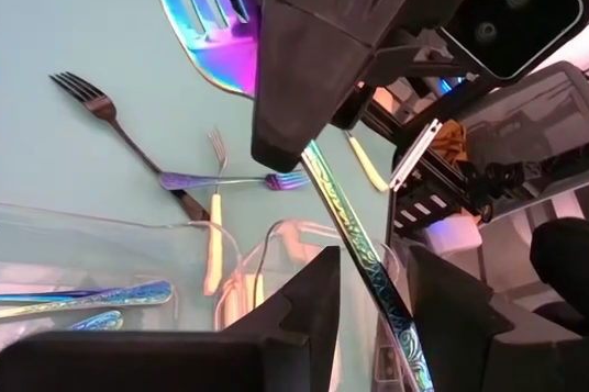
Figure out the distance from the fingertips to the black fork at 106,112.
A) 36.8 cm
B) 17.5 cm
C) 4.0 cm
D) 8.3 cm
A
